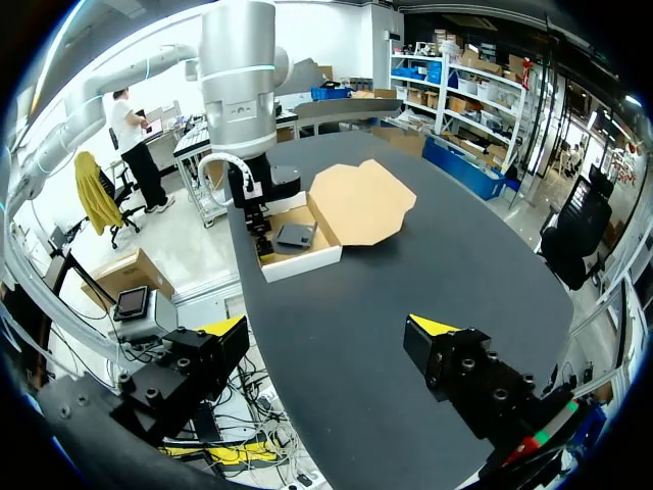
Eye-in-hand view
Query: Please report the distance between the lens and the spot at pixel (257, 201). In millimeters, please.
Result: 329
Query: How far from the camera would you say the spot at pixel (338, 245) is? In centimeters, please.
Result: 39.7
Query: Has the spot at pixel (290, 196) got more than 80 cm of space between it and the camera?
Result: nope
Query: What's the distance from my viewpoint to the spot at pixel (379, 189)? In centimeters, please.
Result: 43.9
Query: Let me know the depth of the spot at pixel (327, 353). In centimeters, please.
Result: 28.5
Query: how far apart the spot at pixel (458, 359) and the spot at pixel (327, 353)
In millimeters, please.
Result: 257
